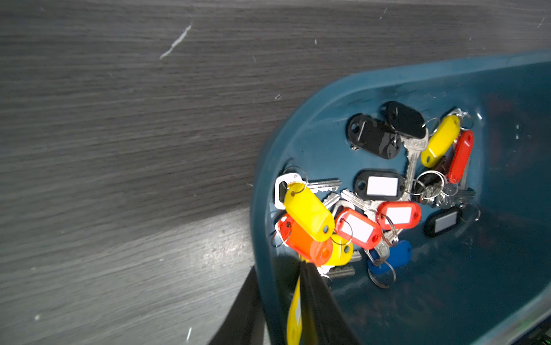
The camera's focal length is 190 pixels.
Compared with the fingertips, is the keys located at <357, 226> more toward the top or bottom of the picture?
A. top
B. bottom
A.
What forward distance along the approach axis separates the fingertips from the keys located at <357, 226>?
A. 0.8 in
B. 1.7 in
B.
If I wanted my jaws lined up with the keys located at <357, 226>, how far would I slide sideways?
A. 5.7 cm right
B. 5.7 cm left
A.
